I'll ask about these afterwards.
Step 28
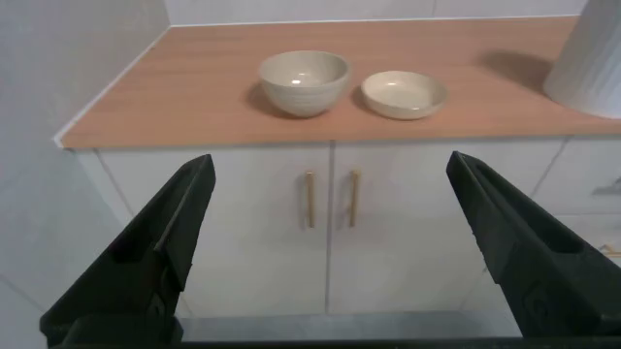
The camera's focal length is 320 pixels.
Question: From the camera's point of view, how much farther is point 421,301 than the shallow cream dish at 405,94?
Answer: By about 35.3cm.

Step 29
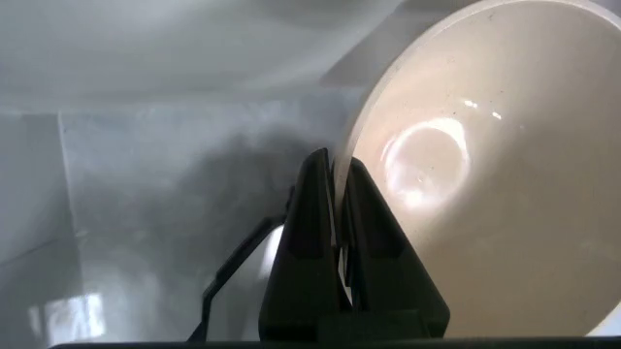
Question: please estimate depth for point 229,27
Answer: It's 22.7cm away.

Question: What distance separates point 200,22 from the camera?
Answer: Somewhere near 21.3cm.

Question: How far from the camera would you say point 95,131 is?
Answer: Somewhere near 58.2cm.

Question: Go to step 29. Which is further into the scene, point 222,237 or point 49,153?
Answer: Point 222,237 is deeper.

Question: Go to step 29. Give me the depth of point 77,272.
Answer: Looks like 58.7cm.

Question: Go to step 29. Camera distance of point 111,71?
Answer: Estimated at 30.2cm.

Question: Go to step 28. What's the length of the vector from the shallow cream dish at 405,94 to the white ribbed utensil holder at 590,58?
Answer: Somewhere around 27.8cm.

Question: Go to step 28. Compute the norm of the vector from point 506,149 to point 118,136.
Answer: Approximately 62.2cm.

